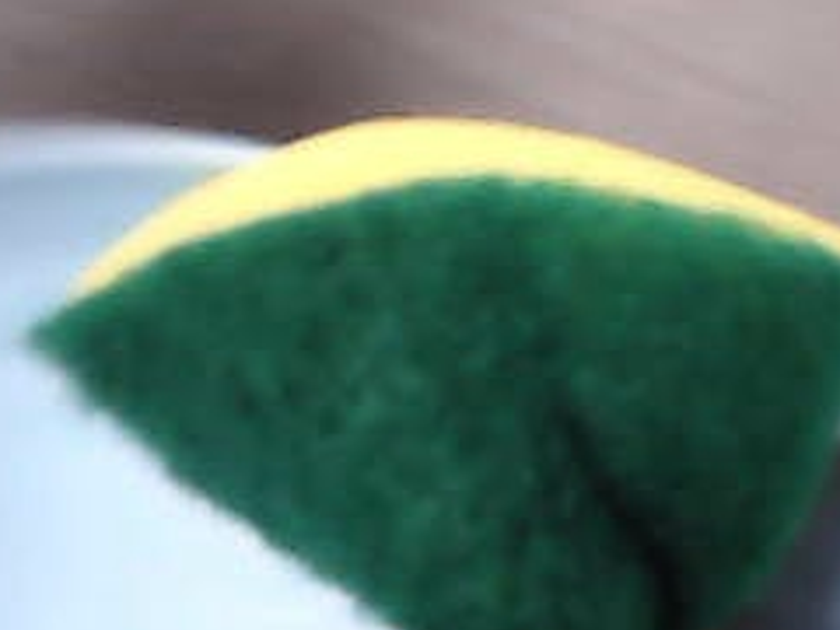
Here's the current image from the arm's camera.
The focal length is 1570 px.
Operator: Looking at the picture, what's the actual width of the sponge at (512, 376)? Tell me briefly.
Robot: Something like 5.0 centimetres.
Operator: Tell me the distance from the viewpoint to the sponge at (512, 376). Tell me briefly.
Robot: Around 11.1 centimetres.
